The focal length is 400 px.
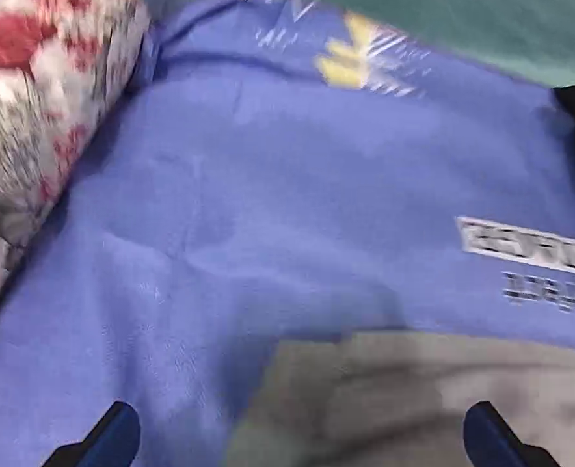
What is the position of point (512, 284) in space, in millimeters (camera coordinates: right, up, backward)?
(135, -27, -212)

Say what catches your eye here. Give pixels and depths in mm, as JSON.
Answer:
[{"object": "purple bedsheet", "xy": [287, 190], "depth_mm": 245}]

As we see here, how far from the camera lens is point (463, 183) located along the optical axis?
10.15 inches

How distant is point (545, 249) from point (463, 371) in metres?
0.112

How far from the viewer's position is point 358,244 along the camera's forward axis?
0.733 ft

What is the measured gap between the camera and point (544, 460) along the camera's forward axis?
6.9cm

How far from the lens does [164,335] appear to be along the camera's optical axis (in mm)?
189

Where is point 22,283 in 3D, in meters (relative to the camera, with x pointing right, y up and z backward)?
(-0.162, -0.024, -0.205)

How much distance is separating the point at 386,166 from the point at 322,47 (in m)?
0.155

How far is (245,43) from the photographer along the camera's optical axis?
33.2cm

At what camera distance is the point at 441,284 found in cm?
21.0

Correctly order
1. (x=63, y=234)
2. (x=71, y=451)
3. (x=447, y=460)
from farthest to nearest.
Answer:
1. (x=63, y=234)
2. (x=447, y=460)
3. (x=71, y=451)

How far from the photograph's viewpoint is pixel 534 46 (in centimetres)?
35.1

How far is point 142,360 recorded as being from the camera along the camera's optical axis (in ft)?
0.591

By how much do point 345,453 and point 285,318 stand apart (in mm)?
73

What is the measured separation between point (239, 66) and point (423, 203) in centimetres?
19.2

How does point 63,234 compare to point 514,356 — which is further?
point 63,234

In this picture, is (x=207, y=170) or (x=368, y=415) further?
(x=207, y=170)
